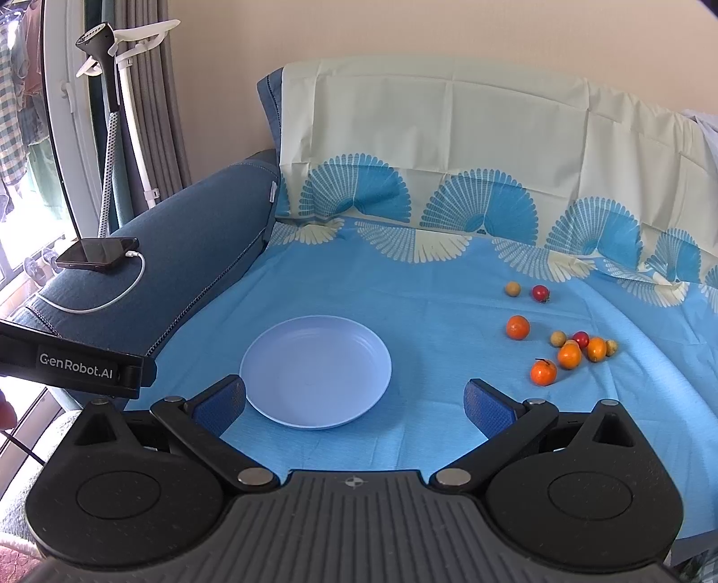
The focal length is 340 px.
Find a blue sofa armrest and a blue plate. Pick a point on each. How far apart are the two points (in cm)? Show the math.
Blue sofa armrest: at (200, 239), depth ≈ 53.4 cm
Blue plate: at (313, 371), depth ≈ 44.0 cm
Gap across the image ≈ 29.2 cm
Depth gap = 53.4 − 44.0 = 9.4 cm
Total distance = √(gap across the image² + depth gap²) = √(29.2² + 9.4²) = 30.7 cm
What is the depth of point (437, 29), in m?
0.590
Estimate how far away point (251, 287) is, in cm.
59.0
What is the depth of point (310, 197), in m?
0.750
